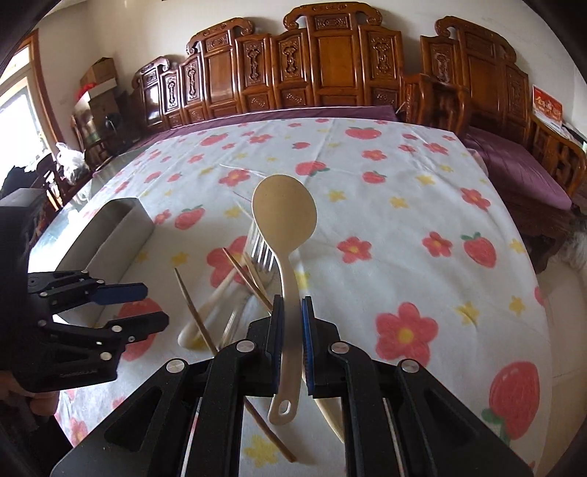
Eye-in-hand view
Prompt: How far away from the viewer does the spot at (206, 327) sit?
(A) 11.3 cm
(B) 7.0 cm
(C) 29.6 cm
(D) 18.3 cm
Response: (D) 18.3 cm

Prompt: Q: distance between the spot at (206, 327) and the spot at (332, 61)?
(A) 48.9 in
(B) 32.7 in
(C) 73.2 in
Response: (A) 48.9 in

